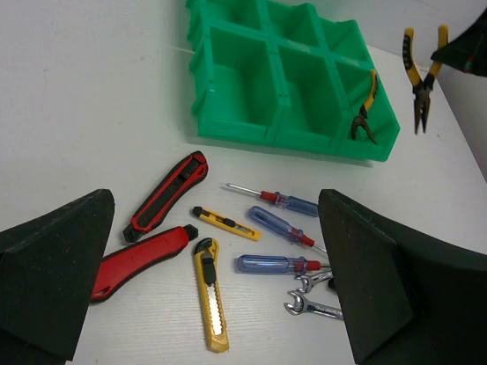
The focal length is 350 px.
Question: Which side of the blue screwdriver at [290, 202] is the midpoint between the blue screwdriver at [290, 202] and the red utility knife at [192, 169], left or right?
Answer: left

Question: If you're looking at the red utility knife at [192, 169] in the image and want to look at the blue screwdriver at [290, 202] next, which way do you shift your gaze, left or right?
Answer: right

